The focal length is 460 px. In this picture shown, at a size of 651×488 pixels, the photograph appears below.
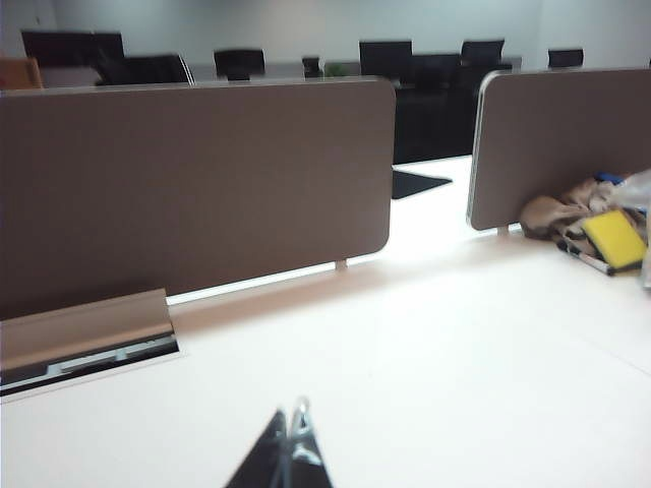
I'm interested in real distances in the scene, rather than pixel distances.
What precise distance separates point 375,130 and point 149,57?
220.5 cm

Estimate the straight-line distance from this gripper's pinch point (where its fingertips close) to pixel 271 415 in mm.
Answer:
461

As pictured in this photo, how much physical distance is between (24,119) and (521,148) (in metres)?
0.844

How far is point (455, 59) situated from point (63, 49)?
3.042 metres

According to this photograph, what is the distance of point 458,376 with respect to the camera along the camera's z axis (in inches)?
22.79

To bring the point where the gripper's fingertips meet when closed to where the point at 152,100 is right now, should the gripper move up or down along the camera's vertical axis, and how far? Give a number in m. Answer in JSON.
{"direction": "up", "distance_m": 0.234}

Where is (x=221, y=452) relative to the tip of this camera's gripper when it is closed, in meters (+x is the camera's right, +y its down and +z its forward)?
(-0.106, 0.175, 0.380)

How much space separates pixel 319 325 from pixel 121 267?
0.307 metres

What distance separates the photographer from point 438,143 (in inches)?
100.22

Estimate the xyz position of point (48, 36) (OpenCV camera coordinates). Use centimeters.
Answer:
(-222.8, -163.3, 360.0)

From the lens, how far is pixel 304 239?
0.813 metres

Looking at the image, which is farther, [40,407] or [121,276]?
[121,276]

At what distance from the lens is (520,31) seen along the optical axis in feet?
14.029

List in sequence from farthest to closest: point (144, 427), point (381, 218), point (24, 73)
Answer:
point (24, 73) > point (381, 218) > point (144, 427)

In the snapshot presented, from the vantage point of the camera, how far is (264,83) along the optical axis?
2.251 feet

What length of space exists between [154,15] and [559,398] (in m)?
4.762

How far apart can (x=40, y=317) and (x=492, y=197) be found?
2.738ft

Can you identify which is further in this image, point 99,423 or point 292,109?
point 292,109

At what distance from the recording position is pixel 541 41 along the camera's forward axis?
14.047 ft

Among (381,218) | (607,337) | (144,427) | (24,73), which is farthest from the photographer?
(24,73)

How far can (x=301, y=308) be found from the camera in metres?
0.747

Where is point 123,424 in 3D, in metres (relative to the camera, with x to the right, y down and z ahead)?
(-0.234, 0.199, 0.516)

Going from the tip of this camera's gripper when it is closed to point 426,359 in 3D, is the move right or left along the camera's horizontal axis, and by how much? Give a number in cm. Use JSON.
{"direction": "right", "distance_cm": 13.2}

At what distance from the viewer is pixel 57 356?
64.0 centimetres

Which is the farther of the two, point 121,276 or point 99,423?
point 121,276

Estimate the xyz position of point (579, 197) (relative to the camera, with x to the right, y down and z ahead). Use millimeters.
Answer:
(516, -100, 977)

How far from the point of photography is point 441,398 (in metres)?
0.543
